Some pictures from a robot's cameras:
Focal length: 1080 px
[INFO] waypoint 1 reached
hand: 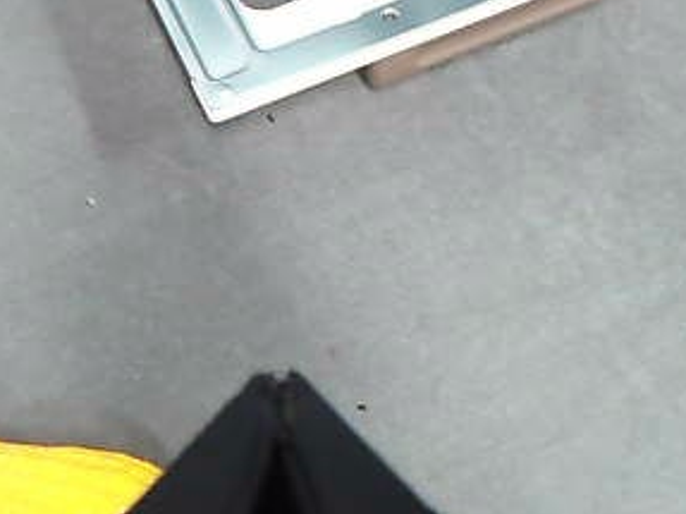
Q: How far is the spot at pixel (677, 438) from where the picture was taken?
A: 41.7 cm
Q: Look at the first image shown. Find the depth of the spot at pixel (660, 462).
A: 41.4 cm
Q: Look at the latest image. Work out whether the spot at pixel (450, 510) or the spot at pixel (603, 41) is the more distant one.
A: The spot at pixel (603, 41)
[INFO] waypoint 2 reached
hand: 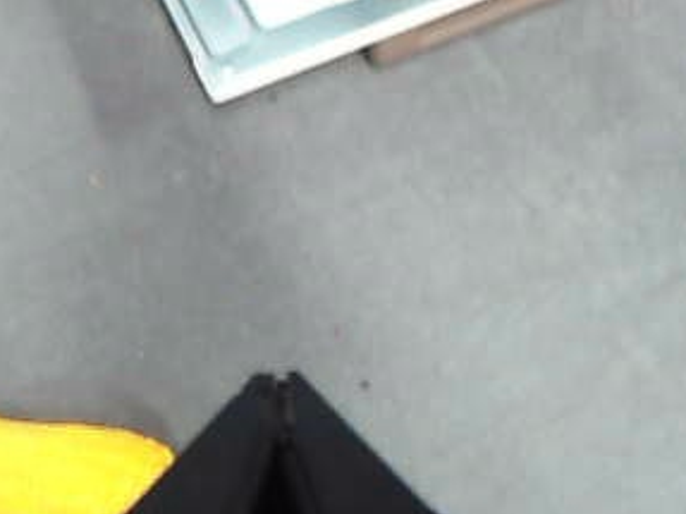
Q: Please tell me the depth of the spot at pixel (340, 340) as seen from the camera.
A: 42.7 cm
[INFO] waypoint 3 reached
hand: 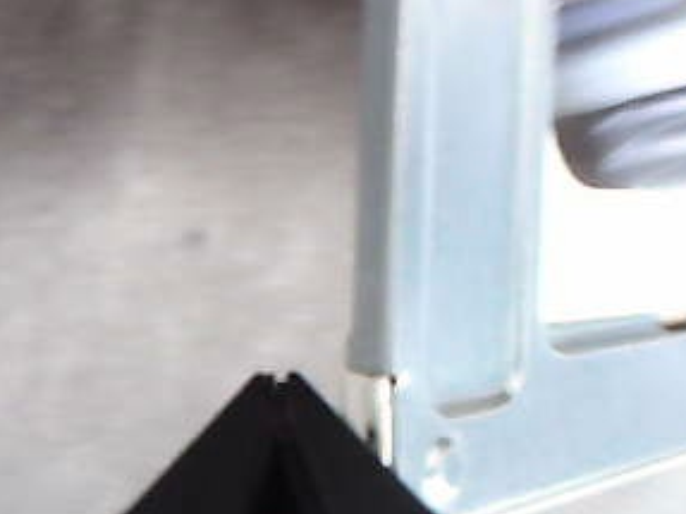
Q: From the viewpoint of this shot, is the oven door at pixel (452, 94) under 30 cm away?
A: Yes
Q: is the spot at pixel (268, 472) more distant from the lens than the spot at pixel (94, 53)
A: No
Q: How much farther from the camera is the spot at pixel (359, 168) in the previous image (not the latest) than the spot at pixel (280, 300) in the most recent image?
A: 25.1 cm
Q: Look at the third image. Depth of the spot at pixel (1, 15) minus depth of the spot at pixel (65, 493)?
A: -3.2 cm
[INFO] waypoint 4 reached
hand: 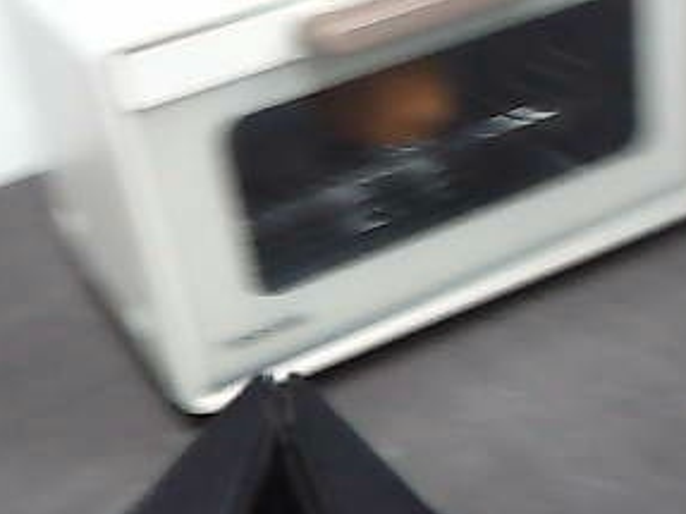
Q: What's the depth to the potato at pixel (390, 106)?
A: 46.0 cm
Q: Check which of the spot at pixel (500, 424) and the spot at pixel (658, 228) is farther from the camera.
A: The spot at pixel (658, 228)
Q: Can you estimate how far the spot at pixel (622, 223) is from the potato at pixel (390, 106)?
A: 16.2 cm
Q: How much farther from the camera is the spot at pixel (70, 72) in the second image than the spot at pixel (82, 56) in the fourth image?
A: 6.6 cm
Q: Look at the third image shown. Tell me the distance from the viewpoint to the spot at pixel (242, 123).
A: 18.7 cm
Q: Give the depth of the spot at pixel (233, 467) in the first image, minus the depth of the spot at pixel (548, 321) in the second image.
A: -32.6 cm
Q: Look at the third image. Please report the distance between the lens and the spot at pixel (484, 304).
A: 14.6 cm
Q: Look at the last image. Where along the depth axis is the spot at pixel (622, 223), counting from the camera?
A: 55.8 cm
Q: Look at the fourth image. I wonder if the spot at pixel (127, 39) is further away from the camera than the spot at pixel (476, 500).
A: No
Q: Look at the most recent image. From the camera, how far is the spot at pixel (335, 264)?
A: 48.3 cm
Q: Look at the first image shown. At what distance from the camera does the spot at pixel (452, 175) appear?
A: 46.1 cm
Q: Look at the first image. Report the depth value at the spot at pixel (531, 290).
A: 44.0 cm
